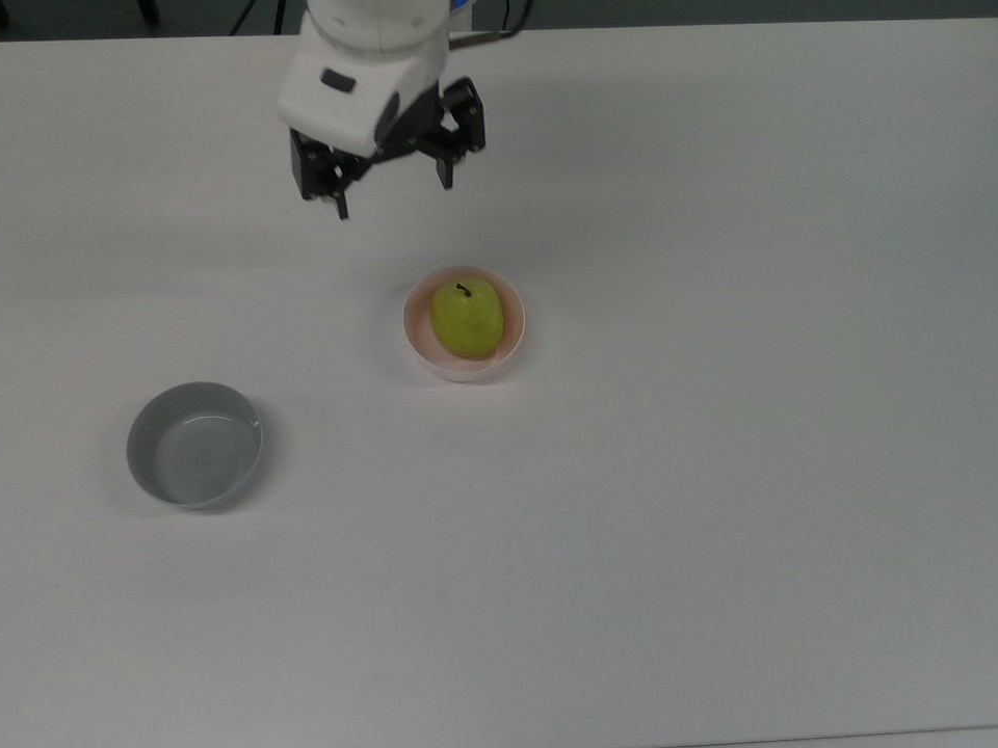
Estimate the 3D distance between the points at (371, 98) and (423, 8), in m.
0.060
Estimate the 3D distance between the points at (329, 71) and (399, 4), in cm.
6.2
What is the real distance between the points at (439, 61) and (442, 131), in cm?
13.8
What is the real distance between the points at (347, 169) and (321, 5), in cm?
16.4
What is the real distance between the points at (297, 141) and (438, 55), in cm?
13.9
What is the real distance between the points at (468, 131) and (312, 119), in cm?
17.8
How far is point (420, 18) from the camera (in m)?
0.544
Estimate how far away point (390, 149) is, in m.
0.693
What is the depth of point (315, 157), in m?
0.669
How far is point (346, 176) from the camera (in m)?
0.694
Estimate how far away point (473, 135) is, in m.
0.717
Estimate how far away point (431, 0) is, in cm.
54.2
